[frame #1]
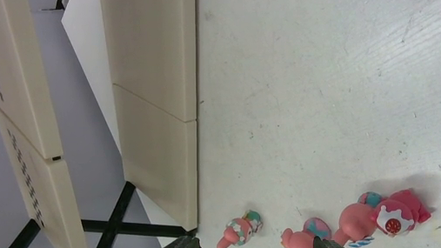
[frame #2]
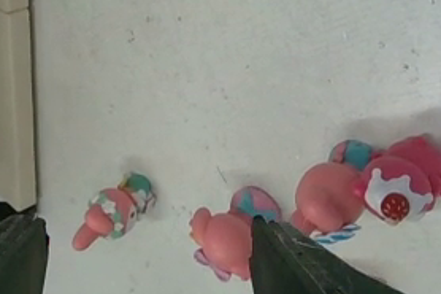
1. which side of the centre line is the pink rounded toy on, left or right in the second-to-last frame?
right
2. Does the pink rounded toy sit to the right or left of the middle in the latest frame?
left
